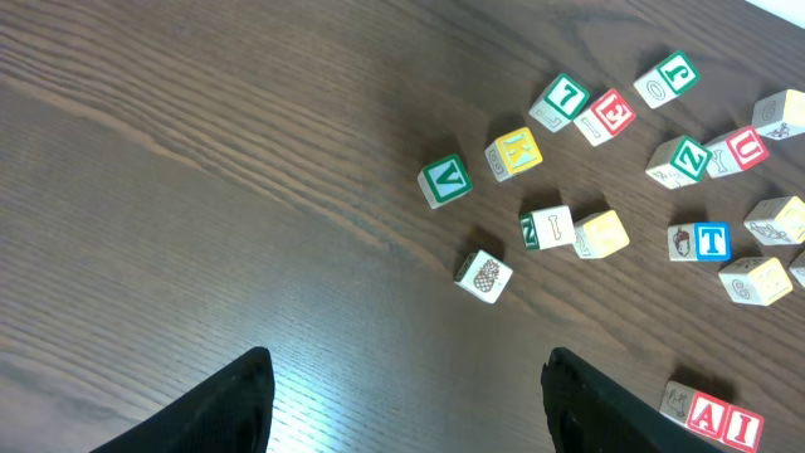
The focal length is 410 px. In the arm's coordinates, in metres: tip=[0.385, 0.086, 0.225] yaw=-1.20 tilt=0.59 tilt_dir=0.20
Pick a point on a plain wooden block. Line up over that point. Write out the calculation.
Plain wooden block: at (775, 219)
Where the gripper would land: (371, 304)
Offset right in the image: about 0.328 m
Offset up in the image: about 0.072 m
Image right, in the arm's axes = (cos(yaw), sin(yaw)) = (cos(-1.20), sin(-1.20)) = (0.362, -0.932)
Image up, in the arm's axes = (-sin(yaw), cos(yaw)) = (0.932, 0.362)
Move = offset right * image right + offset up * image up = 0.328 * (0.362, -0.932) + 0.072 * (0.932, 0.362) = (0.186, -0.280) m
New position = tip + move = (0.385, 0.086) + (0.186, -0.280) = (0.571, -0.194) m
Length of the move = sqrt(0.186^2 + (-0.280)^2) = 0.336 m
Lined up before the move (within 0.02 m)? 0.336 >= 0.02, so no
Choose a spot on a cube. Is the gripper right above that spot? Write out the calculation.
Cube: at (672, 77)
Where the gripper would land: (371, 304)
Offset right in the image: about 0.243 m
Offset up in the image: about 0.188 m
Image right, in the arm's axes = (cos(yaw), sin(yaw)) = (cos(-1.20), sin(-1.20)) = (0.362, -0.932)
Image up, in the arm's axes = (-sin(yaw), cos(yaw)) = (0.932, 0.362)
Move = offset right * image right + offset up * image up = 0.243 * (0.362, -0.932) + 0.188 * (0.932, 0.362) = (0.263, -0.158) m
New position = tip + move = (0.385, 0.086) + (0.263, -0.158) = (0.648, -0.072) m
Length of the move = sqrt(0.263^2 + (-0.158)^2) = 0.307 m
Lined up (within 0.02 m)? 0.307 >= 0.02, so no
